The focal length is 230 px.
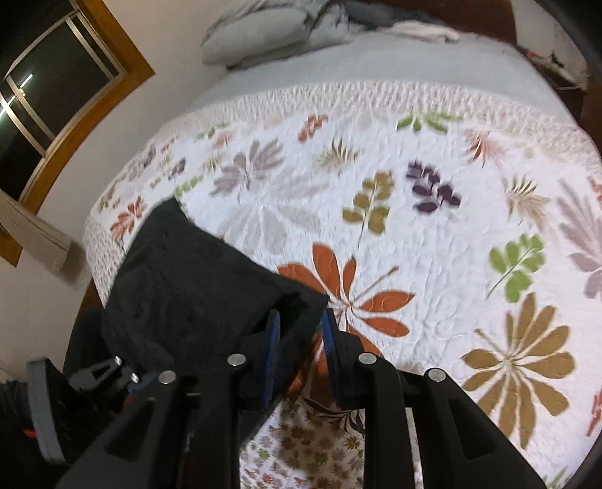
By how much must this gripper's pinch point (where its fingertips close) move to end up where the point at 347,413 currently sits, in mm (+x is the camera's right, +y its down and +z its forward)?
(40, 99, 34)

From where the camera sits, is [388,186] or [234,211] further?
[234,211]

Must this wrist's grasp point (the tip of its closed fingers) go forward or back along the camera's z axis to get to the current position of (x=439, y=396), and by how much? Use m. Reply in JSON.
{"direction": "back", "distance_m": 0.075}

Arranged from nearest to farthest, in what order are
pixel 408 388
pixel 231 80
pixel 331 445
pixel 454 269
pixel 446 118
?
pixel 408 388, pixel 331 445, pixel 454 269, pixel 446 118, pixel 231 80

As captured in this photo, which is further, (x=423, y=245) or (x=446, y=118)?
(x=446, y=118)

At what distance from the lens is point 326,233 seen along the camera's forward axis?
262 millimetres

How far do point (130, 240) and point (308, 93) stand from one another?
1.957 ft

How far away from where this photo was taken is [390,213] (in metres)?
0.24

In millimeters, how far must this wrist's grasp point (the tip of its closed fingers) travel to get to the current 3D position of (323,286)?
105

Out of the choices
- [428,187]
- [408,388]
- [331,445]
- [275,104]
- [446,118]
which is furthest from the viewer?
[275,104]

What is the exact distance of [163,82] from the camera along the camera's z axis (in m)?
1.15

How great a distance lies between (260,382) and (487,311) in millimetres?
195

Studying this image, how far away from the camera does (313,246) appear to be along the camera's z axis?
25.9 cm

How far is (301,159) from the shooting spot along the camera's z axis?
0.37 meters

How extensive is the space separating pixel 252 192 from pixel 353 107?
0.28m

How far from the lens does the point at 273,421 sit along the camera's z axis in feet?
0.59

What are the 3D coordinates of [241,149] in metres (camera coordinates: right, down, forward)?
(-0.136, -0.245, 0.482)

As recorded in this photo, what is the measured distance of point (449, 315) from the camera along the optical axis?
0.547 feet

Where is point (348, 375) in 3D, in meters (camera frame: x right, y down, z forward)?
(0.017, 0.042, 0.073)

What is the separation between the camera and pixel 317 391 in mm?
182

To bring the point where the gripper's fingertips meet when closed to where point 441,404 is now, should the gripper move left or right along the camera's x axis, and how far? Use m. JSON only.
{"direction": "right", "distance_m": 0.043}

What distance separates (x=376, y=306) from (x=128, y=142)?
180.7 centimetres

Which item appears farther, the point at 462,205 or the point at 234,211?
the point at 234,211

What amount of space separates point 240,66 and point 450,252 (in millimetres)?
1395

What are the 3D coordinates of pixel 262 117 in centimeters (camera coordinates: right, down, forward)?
(-10.1, -37.3, 53.5)

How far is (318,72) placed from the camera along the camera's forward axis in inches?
23.12

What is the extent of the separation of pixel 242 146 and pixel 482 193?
1.607ft
